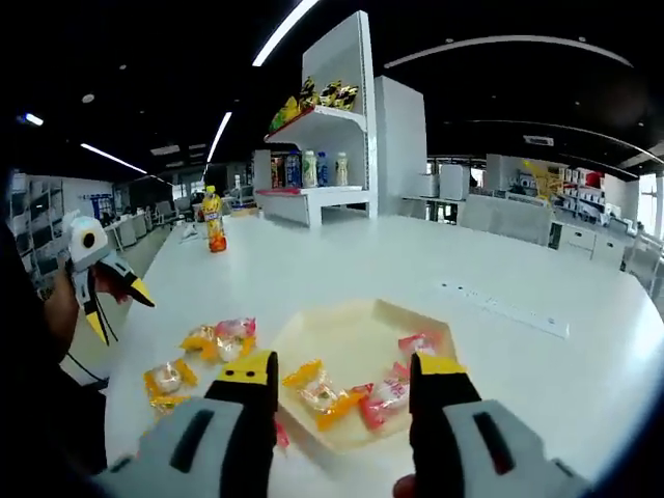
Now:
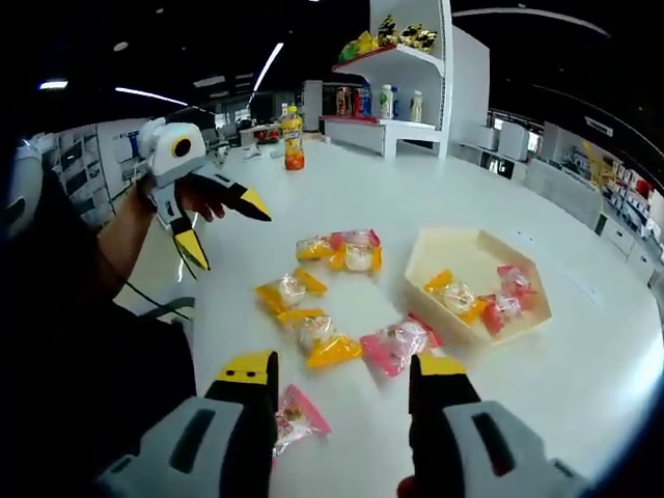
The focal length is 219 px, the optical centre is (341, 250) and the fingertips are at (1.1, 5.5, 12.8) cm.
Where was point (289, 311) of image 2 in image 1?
[159, 397]
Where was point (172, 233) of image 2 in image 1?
[85, 313]
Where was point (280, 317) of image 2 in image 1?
[153, 403]
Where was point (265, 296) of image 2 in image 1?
[147, 382]
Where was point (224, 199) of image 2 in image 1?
[122, 286]
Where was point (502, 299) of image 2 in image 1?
[384, 388]
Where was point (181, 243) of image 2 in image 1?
[90, 322]
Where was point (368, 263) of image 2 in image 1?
[237, 354]
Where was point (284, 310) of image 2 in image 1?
[159, 396]
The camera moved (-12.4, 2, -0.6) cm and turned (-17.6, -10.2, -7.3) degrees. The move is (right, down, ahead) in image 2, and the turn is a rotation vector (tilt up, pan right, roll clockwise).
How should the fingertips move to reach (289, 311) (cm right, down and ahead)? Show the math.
Same point in image 1: (159, 397)
Lens distortion: too large to triangulate
Estimated depth ≈ 19.7 cm
Right of the camera ≈ -4.9 cm
Down from the camera ≈ 5.8 cm
From the fingertips = (right, down, depth) - fingertips = (-4.9, 5.8, 19.7) - (1.1, 5.5, 12.8) = (-6.0, 0.3, 6.9) cm
Between the fingers? no
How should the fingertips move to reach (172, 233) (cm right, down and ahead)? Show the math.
Same point in image 1: (85, 313)
Lens distortion: too large to triangulate
Estimated depth ≈ 17.8 cm
Right of the camera ≈ -17.6 cm
Down from the camera ≈ -1.7 cm
From the fingertips = (right, down, depth) - fingertips = (-17.6, -1.7, 17.8) - (1.1, 5.5, 12.8) = (-18.7, -7.2, 5.0) cm
Between the fingers? no
